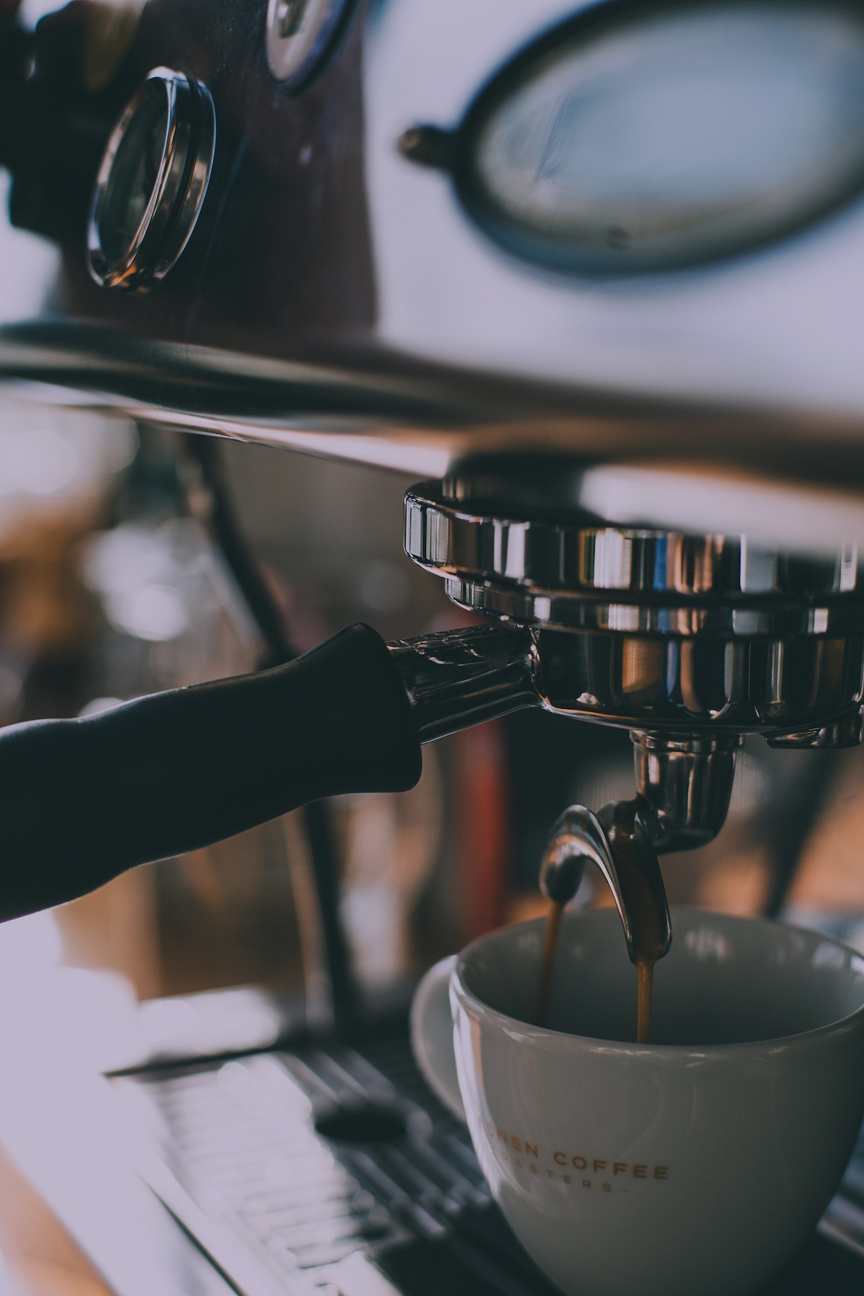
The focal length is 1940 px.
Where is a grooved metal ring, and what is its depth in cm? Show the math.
Location: (152, 179)
Edge pixels: (118, 288), (183, 75)
Size in pixels = sqrt((183 - 118)^2 + (288 - 75)^2) = 223 px
True size ≈ 4.4 cm
Depth = focal length * true size / size in pixels = 1940 * 4.4 / 223 = 38.3 cm
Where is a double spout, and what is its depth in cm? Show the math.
Location: (644, 833)
Edge pixels: (566, 904), (714, 738)
Size in pixels = sqrt((714 - 566)^2 + (904 - 738)^2) = 222 px
True size ≈ 4.6 cm
Depth = focal length * true size / size in pixels = 1940 * 4.6 / 222 = 40.2 cm
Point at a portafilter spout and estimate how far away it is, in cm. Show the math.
Location: (617, 869)
Edge pixels: (563, 811), (669, 946)
Size in pixels = sqrt((669 - 563)^2 + (946 - 811)^2) = 172 px
True size ≈ 3.6 cm
Depth = focal length * true size / size in pixels = 1940 * 3.6 / 172 = 40.6 cm
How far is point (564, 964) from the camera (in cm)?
46.7
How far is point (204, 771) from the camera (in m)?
0.338
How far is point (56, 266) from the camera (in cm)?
44.4
